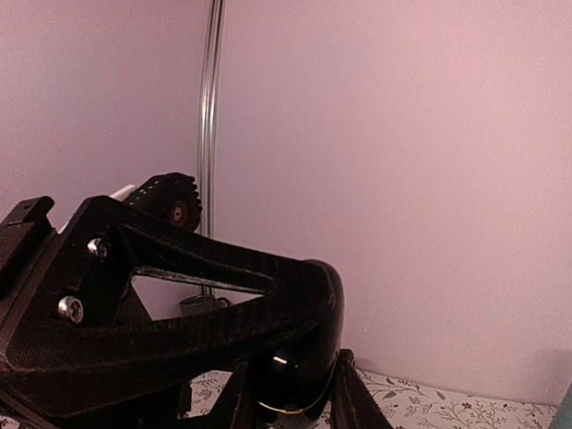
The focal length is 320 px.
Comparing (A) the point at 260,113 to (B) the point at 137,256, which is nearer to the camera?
(B) the point at 137,256

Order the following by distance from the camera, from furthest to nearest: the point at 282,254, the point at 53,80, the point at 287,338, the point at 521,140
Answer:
the point at 282,254 → the point at 53,80 → the point at 521,140 → the point at 287,338

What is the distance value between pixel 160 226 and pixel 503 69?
1.835 ft

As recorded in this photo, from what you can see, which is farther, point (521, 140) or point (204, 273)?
point (521, 140)

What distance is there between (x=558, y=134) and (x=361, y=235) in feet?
1.32

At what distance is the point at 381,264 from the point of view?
1.825 feet

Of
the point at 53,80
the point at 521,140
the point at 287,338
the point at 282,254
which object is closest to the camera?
the point at 287,338

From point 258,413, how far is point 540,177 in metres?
0.53

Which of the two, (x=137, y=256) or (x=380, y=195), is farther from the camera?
(x=380, y=195)

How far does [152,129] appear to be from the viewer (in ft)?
2.09

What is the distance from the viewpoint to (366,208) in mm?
564

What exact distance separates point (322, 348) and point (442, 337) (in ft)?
1.76

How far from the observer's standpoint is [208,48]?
715 millimetres

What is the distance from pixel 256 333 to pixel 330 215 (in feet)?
1.81

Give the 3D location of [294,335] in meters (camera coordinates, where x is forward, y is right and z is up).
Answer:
(0.070, 0.002, -0.028)

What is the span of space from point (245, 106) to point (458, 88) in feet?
1.51

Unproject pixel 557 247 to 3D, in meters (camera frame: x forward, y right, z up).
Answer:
(0.374, 0.439, -0.054)

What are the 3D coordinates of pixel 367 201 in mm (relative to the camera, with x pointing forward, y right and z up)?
(561, 149, 24)

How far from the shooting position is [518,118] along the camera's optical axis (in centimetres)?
39.5

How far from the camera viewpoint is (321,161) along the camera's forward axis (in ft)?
1.99

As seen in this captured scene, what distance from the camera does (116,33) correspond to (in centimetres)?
51.4

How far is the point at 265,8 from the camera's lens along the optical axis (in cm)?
64.1

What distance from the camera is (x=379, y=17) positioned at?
502 millimetres
